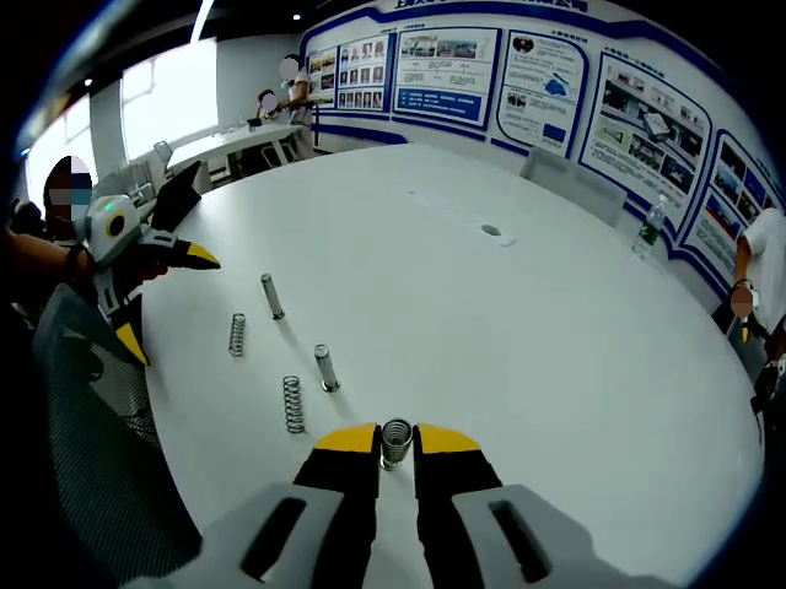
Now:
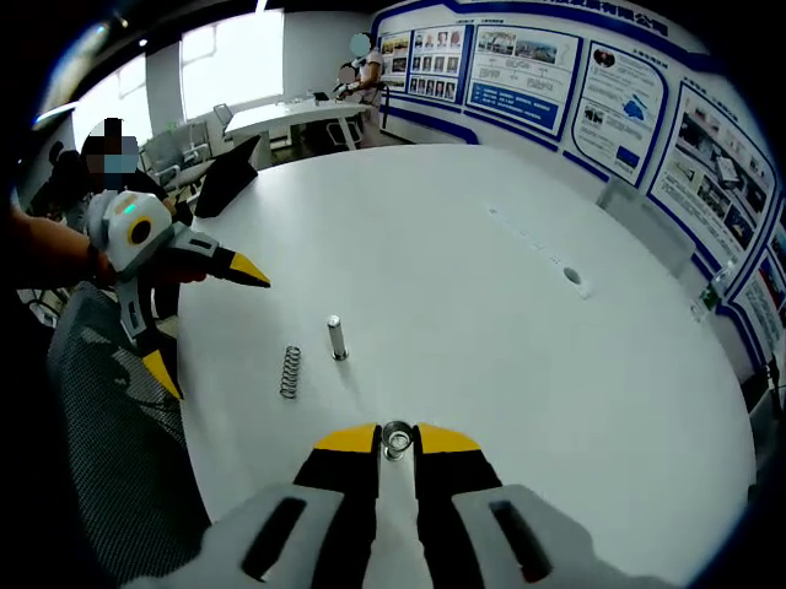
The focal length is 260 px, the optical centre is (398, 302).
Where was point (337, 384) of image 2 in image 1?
[282, 339]
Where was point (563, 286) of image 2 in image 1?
[486, 242]
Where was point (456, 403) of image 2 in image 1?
[388, 337]
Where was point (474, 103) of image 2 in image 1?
[401, 108]
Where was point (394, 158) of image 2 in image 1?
[324, 166]
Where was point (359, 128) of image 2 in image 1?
[292, 148]
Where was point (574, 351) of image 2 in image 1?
[500, 287]
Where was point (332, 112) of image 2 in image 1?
[265, 136]
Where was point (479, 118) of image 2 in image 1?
[407, 122]
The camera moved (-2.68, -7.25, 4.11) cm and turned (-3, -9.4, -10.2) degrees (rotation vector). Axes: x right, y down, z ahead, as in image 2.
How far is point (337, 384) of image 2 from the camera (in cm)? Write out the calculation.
Same point in image 1: (282, 339)
Lens distortion: too large to triangulate
Depth ≈ 23.7 cm
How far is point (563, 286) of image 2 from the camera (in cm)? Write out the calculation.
Same point in image 1: (486, 242)
Lens distortion: too large to triangulate
Depth ≈ 36.1 cm
